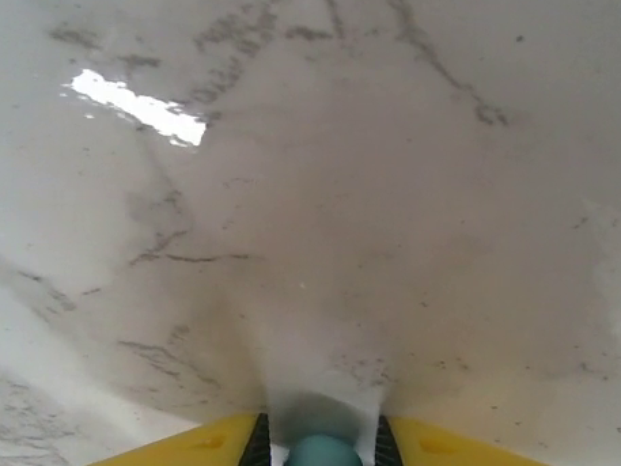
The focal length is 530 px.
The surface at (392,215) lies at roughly 0.066 m from the camera.
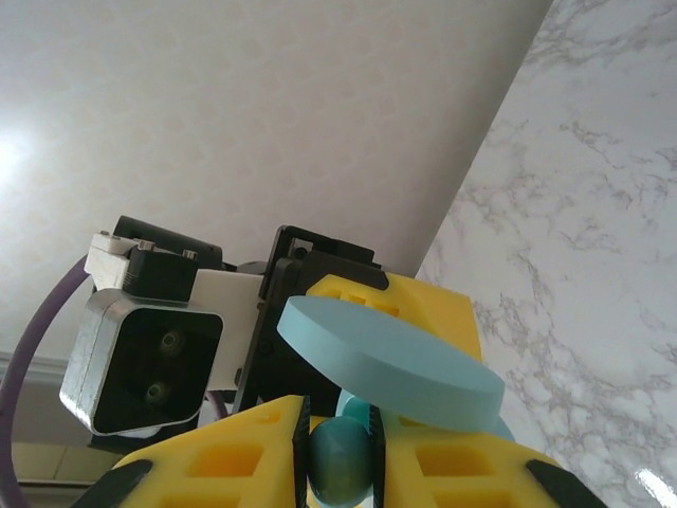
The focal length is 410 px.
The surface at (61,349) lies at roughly 0.699 m from the camera.
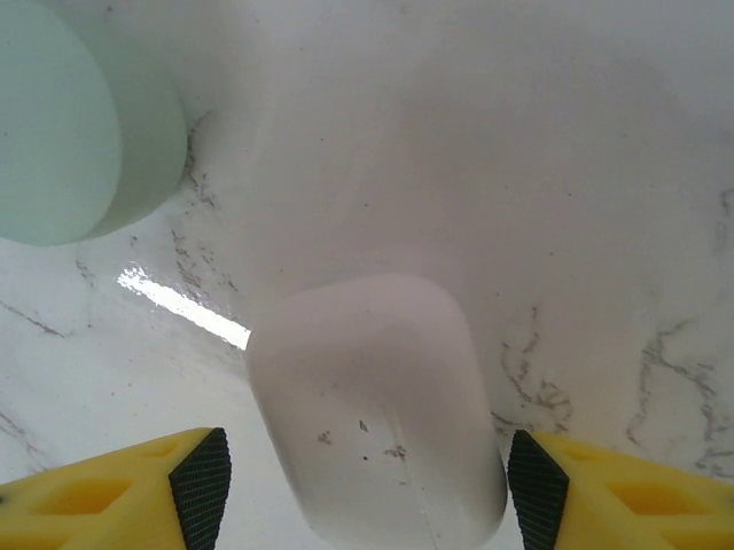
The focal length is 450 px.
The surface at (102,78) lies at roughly 0.065 m from the camera.
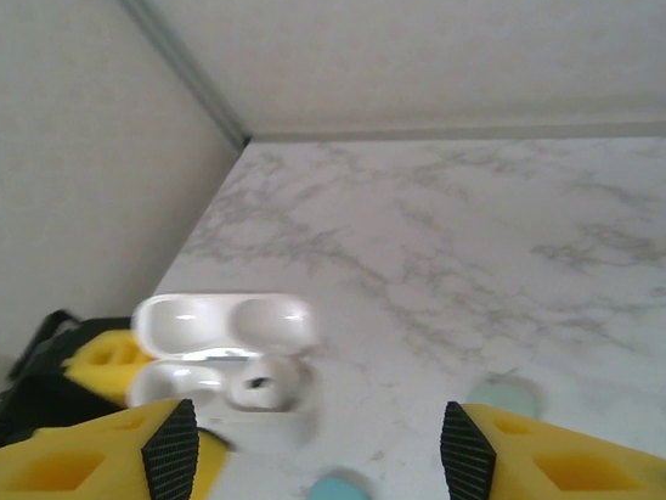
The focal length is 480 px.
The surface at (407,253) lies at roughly 0.599 m from the camera.
